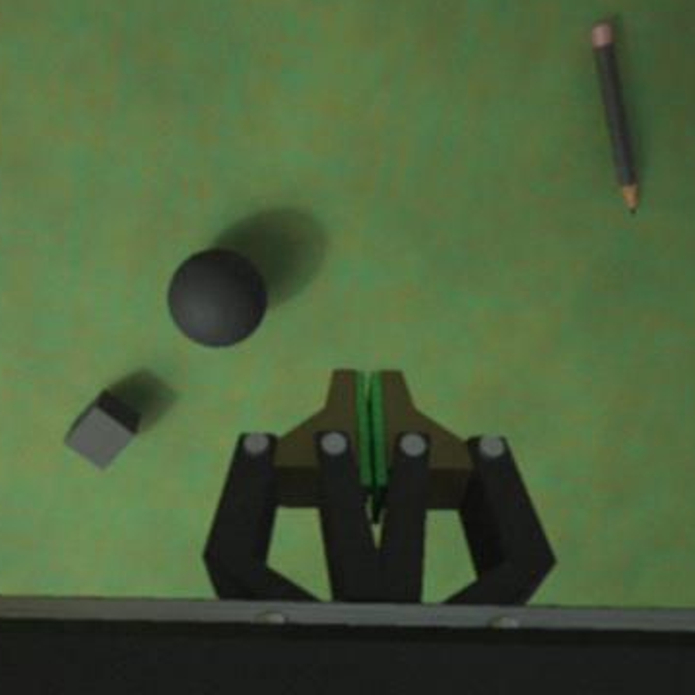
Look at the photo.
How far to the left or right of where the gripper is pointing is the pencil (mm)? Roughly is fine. Lining my fingers up with the pencil takes a sideways move of 126 mm to the right.
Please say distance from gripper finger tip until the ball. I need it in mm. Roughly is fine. The ball lies roughly 114 mm from the fingertips.
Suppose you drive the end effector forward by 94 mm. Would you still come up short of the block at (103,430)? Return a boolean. False
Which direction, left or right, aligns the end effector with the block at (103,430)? To line up with the block at (103,430), the gripper must shift left.
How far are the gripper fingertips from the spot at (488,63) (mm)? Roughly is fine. From the fingertips, the distance to the spot at (488,63) comes to 202 mm.
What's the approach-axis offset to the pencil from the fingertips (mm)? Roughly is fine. The gripper's remaining advance to be level with the pencil is 184 mm.
